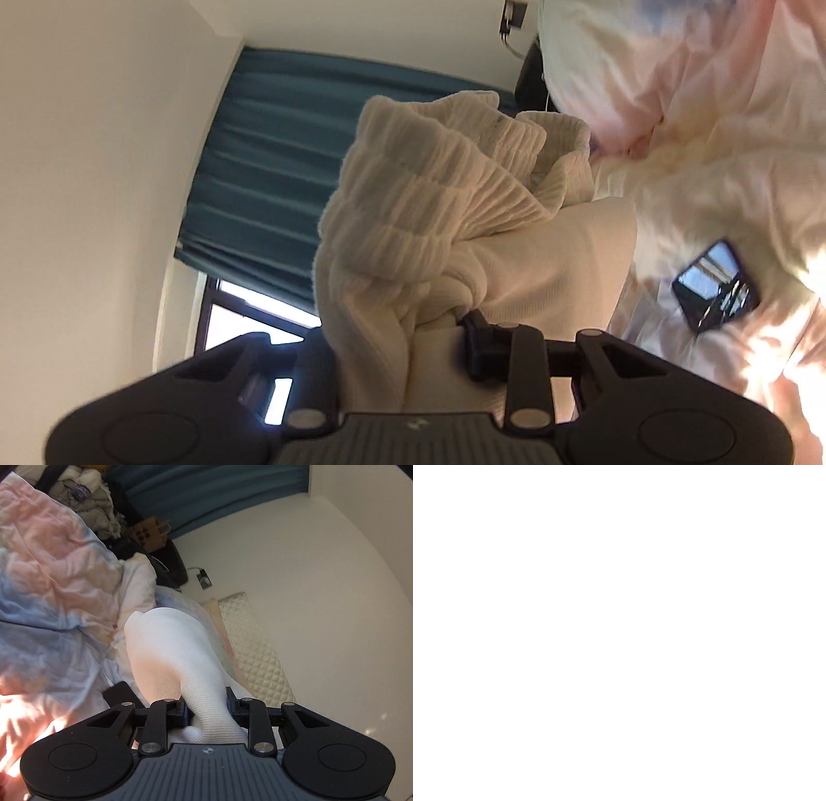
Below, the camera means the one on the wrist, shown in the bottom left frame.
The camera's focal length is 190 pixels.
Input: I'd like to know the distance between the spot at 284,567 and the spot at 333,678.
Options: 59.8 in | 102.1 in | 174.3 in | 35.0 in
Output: 35.0 in
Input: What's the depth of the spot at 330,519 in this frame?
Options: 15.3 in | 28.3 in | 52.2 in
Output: 52.2 in
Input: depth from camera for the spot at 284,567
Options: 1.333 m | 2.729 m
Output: 1.333 m
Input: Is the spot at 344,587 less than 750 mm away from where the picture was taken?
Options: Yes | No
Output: No
